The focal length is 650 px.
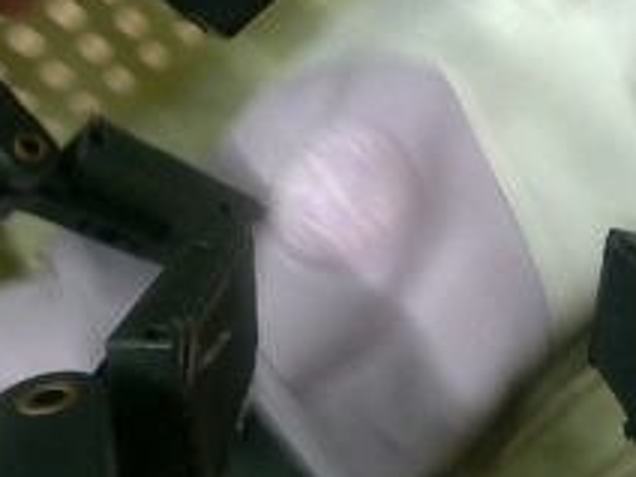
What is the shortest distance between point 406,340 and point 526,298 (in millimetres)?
23

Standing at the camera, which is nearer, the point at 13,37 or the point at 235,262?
the point at 235,262

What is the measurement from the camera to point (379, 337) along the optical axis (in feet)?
0.403

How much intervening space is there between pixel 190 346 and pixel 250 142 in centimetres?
8.6

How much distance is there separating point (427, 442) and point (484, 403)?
12mm

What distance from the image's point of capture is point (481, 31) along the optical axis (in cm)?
13.7

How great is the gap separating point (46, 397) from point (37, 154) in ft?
0.184

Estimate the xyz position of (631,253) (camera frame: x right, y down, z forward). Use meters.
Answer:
(0.043, 0.002, 0.086)

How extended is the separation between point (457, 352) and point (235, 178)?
6.3 cm

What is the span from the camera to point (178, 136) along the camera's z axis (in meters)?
0.241

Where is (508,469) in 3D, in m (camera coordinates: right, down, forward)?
(0.049, 0.059, 0.164)

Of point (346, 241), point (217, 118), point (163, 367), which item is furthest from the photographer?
point (217, 118)

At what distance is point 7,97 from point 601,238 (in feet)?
0.345

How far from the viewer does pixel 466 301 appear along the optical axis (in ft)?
0.390

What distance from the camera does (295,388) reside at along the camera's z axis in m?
0.120

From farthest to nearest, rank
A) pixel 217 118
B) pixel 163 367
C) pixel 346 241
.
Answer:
pixel 217 118 → pixel 346 241 → pixel 163 367

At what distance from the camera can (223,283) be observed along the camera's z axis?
8.2 cm

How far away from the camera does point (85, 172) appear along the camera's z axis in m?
0.101

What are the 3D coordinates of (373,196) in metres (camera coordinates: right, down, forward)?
(0.011, -0.008, 0.126)

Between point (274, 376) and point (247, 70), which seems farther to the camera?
point (247, 70)

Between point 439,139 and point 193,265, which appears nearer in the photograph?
point 193,265

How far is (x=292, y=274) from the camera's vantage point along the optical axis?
0.127 m

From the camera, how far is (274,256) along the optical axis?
0.129 m
